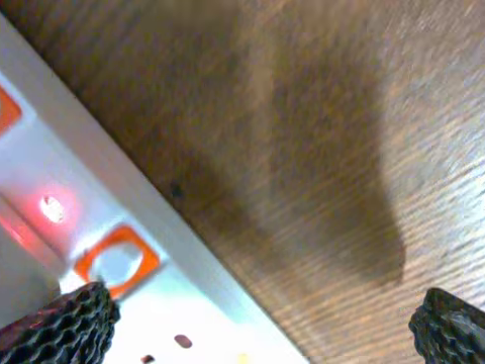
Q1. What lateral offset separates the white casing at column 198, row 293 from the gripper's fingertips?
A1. left 20 millimeters

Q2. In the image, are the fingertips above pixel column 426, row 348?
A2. yes

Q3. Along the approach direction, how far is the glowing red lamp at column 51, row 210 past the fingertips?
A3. 6 millimeters

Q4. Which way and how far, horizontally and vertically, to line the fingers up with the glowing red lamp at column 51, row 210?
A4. left 59 millimeters / up 27 millimeters

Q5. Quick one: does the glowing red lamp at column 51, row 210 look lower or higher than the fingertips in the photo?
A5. higher

